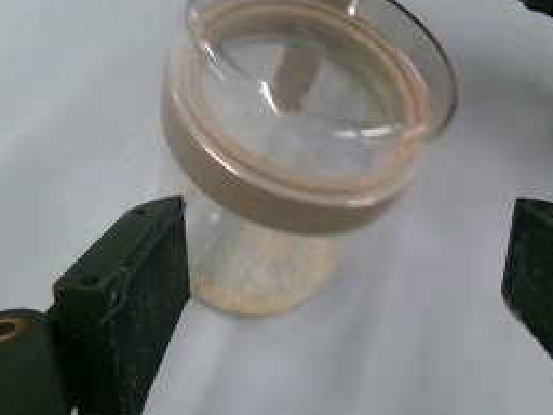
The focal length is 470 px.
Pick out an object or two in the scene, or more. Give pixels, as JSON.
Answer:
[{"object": "jar", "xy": [307, 167]}]

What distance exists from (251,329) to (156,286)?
0.362 feet

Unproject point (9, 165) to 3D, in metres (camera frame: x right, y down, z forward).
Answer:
(-0.111, -0.017, 0.201)

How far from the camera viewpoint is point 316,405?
7.09 inches

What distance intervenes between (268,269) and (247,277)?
1.0 cm

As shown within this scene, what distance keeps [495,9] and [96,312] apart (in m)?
0.387

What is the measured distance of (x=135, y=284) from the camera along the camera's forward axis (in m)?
0.076

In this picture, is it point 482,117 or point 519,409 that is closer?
point 519,409

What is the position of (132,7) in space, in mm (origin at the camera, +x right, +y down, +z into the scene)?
(-79, -110, 265)

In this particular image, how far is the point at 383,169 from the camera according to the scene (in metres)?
0.129

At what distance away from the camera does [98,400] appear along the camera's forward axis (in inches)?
2.82

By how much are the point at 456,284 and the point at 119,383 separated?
19.0 cm

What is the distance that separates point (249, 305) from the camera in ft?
0.630

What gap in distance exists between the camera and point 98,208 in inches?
7.90

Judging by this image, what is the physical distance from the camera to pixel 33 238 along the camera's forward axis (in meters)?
0.188

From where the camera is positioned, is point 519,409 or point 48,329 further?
point 519,409

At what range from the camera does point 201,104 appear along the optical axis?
4.85 inches

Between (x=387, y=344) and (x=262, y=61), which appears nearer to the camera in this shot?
(x=262, y=61)
